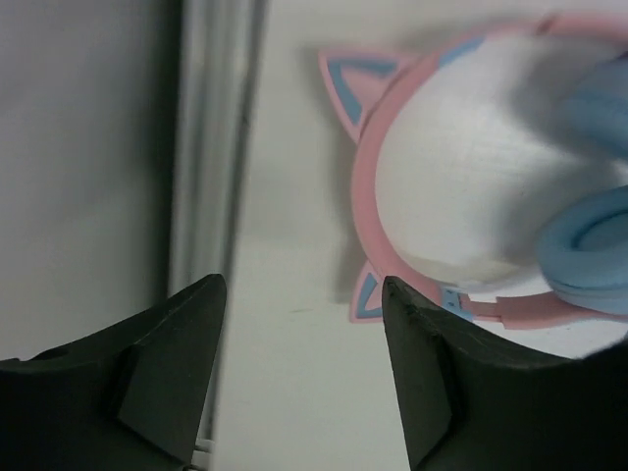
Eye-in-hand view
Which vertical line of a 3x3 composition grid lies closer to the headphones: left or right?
right

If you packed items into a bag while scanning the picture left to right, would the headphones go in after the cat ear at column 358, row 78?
yes

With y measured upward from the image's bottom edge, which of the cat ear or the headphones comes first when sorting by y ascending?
the headphones

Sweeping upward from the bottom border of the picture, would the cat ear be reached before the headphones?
no

